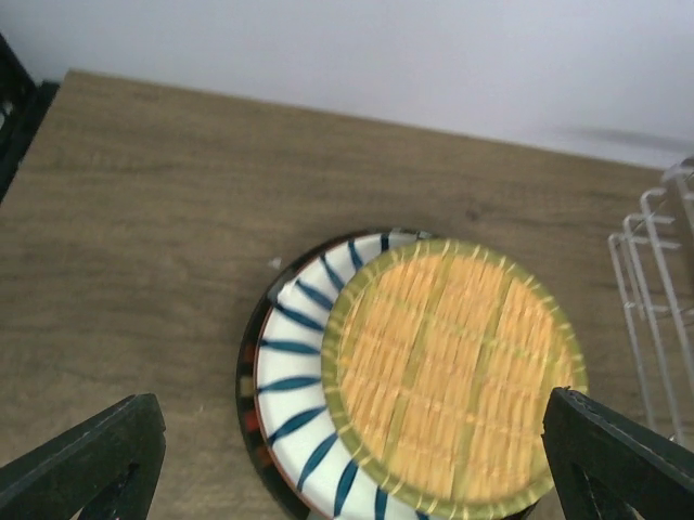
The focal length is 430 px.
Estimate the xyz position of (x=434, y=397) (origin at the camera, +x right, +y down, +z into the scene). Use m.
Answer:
(0.054, 0.087, 0.276)

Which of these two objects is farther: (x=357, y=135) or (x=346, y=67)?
(x=357, y=135)

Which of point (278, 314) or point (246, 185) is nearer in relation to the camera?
point (278, 314)

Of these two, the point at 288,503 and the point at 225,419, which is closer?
the point at 288,503

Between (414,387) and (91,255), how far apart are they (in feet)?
0.832

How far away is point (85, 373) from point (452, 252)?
0.265 m

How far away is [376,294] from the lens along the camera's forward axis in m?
0.291

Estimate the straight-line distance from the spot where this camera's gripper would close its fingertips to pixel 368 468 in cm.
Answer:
16.8

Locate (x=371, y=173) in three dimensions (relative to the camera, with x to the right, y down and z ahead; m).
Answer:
(0.018, -0.081, 0.382)

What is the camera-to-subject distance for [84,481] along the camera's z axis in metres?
0.068

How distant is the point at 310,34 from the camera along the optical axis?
13.09 inches

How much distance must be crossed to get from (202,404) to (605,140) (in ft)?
1.408

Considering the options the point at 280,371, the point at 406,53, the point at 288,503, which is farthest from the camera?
the point at 406,53

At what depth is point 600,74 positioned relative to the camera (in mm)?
344

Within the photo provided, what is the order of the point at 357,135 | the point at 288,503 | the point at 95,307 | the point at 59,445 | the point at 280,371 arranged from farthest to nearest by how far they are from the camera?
the point at 357,135 → the point at 95,307 → the point at 280,371 → the point at 288,503 → the point at 59,445

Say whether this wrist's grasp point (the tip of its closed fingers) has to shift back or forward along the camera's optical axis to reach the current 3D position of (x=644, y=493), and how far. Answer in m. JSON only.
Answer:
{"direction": "back", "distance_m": 0.031}

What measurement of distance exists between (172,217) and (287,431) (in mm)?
190

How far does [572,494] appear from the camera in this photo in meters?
0.084

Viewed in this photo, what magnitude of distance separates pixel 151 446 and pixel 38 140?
0.364 m

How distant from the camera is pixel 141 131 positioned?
1.199 ft

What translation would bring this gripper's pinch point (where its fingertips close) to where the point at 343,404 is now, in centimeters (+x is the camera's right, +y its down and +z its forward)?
(-0.6, 5.0, 16.1)

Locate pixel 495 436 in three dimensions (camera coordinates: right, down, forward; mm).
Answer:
(91, 110, 268)

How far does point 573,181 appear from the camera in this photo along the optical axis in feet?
1.360

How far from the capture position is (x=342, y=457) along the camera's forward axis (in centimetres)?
26.1

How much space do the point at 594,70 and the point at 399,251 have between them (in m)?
0.226

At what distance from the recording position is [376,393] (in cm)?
26.8

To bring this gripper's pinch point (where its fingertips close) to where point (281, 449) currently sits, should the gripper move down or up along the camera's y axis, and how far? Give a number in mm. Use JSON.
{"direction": "down", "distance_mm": 76}
